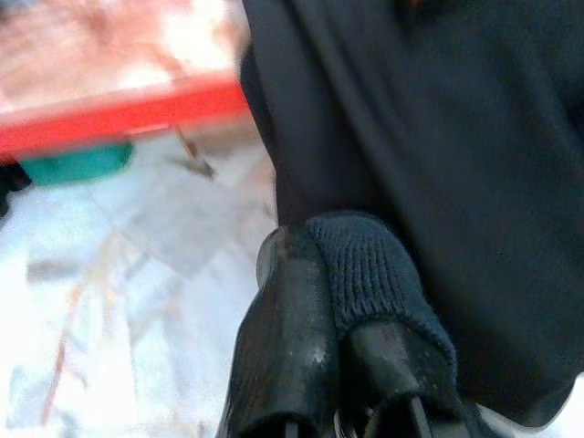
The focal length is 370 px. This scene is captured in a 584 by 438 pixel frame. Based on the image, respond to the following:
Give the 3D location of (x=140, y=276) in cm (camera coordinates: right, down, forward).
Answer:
(-38.8, 14.8, 94.2)

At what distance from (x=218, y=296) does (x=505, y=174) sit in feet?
2.746

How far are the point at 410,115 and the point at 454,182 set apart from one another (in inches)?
0.77

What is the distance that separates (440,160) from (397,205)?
1.4 centimetres

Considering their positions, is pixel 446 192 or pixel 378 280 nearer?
pixel 378 280

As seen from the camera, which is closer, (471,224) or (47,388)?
(471,224)

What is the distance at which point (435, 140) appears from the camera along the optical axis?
0.287 feet

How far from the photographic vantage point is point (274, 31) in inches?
4.45

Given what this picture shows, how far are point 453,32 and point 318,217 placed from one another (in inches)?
2.16

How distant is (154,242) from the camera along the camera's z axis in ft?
3.281

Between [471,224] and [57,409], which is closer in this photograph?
[471,224]

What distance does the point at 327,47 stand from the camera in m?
0.103

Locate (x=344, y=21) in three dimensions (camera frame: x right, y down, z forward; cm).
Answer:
(1.4, -5.4, 10.1)

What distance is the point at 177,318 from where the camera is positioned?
2.814 ft

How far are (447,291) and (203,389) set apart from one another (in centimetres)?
79.5

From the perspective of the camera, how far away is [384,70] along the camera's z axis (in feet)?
0.311

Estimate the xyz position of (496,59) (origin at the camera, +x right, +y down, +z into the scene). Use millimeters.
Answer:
(47, -36, 84)

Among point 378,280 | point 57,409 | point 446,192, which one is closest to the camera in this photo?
point 378,280

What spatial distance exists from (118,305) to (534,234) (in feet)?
3.210

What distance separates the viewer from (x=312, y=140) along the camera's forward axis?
10.6 cm

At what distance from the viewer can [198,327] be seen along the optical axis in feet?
2.747

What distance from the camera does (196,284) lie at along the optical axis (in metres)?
0.897

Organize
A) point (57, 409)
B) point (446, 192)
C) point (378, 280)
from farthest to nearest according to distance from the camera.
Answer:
point (57, 409), point (446, 192), point (378, 280)
